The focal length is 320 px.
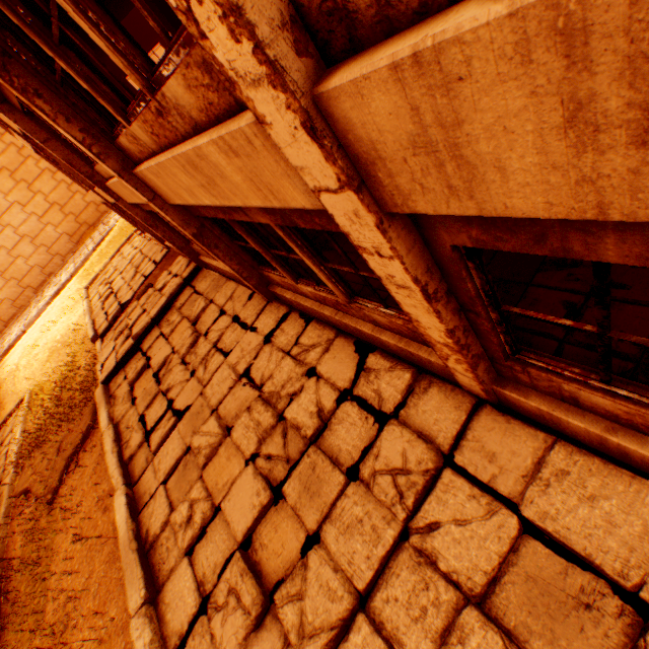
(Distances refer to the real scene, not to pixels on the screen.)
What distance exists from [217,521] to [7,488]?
12406mm

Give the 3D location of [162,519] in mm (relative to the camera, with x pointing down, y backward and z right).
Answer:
(3381, -5621, -2802)

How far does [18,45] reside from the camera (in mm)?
3881

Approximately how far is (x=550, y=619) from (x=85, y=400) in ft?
43.7

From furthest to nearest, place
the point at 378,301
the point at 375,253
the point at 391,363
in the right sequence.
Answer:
the point at 391,363
the point at 378,301
the point at 375,253

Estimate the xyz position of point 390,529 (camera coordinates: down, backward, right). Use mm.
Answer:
(2194, -3467, 710)

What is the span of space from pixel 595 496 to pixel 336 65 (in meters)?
3.60

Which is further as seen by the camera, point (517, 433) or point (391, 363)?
point (391, 363)

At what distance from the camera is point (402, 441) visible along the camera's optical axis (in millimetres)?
3846

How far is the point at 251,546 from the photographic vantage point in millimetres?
4367

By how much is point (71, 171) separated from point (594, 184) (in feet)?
52.6

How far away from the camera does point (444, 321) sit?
8.07 ft

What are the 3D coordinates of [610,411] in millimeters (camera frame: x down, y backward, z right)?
(661, -2473, 2183)

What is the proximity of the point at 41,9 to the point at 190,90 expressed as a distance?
25.6 feet

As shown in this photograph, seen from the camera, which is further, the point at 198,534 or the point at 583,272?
the point at 198,534

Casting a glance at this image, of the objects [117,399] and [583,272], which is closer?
[583,272]

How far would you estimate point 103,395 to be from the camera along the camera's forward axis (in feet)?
32.0

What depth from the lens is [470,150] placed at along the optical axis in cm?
112

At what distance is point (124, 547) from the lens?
18.3ft

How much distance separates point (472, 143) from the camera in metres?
1.09

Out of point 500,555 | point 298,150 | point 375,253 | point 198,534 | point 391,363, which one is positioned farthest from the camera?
point 198,534

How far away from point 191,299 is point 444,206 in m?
10.0

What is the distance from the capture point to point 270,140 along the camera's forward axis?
1.85 metres
